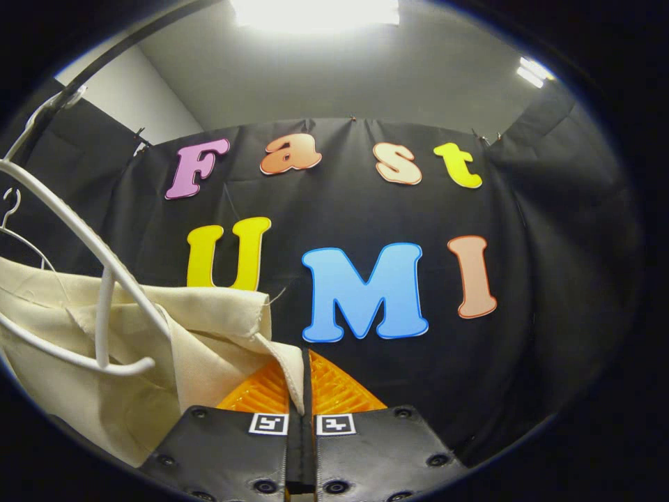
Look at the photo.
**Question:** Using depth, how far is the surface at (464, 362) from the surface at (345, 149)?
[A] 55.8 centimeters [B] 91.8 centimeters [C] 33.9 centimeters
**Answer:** B

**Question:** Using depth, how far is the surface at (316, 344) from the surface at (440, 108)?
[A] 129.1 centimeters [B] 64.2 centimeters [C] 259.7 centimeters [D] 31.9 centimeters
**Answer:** C

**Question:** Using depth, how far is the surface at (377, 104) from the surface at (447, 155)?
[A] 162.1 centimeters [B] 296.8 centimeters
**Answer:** A

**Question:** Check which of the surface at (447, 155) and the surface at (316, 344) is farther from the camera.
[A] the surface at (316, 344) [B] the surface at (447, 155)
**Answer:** B

